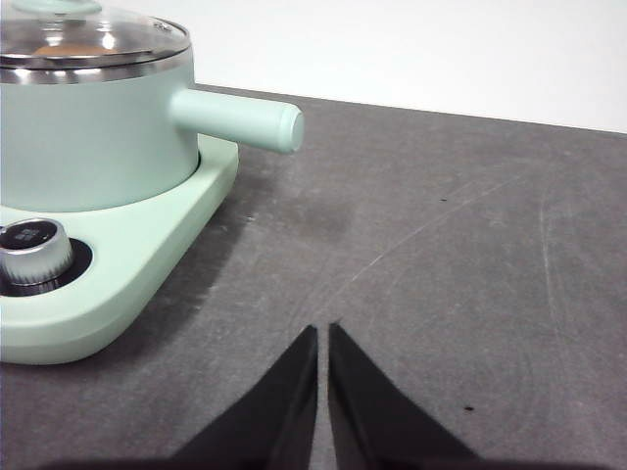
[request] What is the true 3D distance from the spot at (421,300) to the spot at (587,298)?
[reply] Roughly 12.9 cm in a straight line.
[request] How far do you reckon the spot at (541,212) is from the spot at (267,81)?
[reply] They're about 46.6 cm apart.
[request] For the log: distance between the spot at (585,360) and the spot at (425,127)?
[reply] 41.7 cm or so.
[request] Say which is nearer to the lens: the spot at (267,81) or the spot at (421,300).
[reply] Should be the spot at (421,300).
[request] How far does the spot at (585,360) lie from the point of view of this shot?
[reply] Approximately 28.1 cm.
